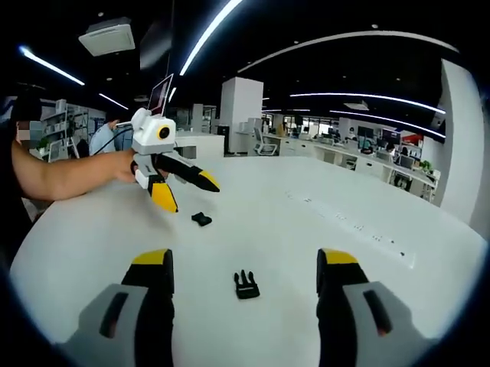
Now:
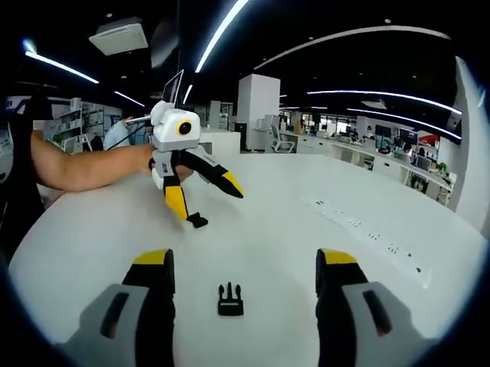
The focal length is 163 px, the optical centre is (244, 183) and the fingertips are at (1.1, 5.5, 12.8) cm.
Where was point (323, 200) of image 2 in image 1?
[310, 198]
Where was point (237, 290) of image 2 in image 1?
[250, 276]
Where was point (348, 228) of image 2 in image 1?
[335, 221]
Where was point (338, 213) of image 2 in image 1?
[325, 209]
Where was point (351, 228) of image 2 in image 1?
[337, 222]
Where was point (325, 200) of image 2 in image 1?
[312, 198]
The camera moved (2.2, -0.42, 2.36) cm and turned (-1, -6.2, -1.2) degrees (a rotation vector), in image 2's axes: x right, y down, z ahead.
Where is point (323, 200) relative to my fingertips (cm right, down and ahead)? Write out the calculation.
In image 1: (310, 198)
Lens distortion: small
Corrected for the turn = (310, 198) rotated by (1, 6.2, 1.2) degrees = (331, 197)
Shift in x = 331 - 323 = 8 px, too small to triangulate
Estimated depth ~ 32.0 cm
Right of the camera ~ 17.0 cm
Down from the camera ~ 3.7 cm
From the fingertips = (right, down, depth) - fingertips = (17.0, 3.7, 32.0) - (1.1, 5.5, 12.8) = (15.9, -1.8, 19.2) cm
Is that point where the fingertips would close? no
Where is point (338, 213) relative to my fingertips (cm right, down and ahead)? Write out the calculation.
In image 1: (325, 209)
Lens distortion: too large to triangulate
Estimated depth ~ 27.2 cm
Right of the camera ~ 18.2 cm
Down from the camera ~ 5.8 cm
From the fingertips = (right, down, depth) - fingertips = (18.2, 5.8, 27.2) - (1.1, 5.5, 12.8) = (17.1, 0.3, 14.4) cm
Is that point where the fingertips would close? no
